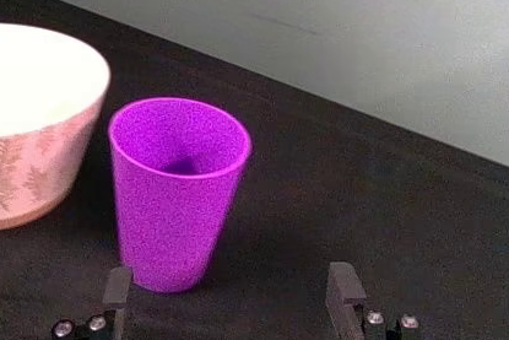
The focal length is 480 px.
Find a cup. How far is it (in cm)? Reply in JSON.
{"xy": [180, 151], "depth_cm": 25.8}
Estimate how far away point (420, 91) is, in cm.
70.2
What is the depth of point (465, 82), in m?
0.665
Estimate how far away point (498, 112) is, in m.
0.657
